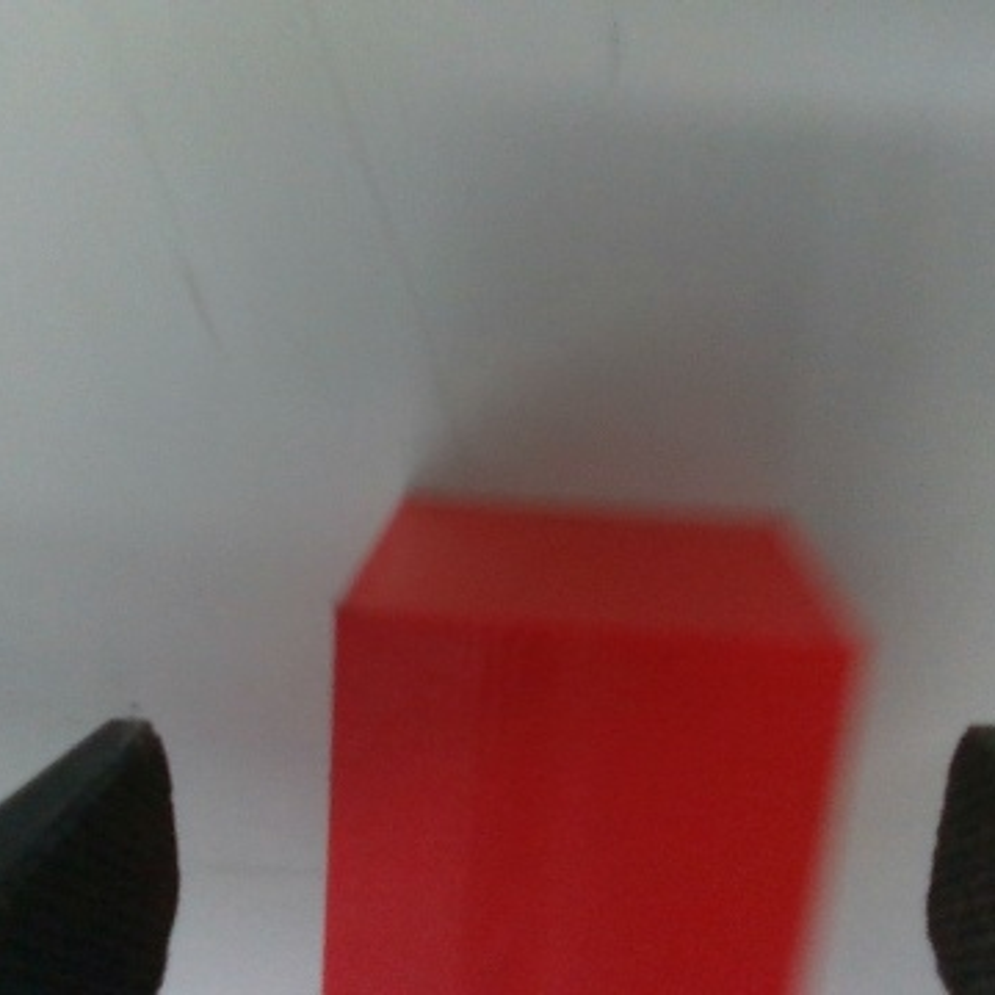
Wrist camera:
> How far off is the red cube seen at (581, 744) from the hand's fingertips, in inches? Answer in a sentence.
The distance from the fingertips to the red cube seen at (581, 744) is 0.6 inches.
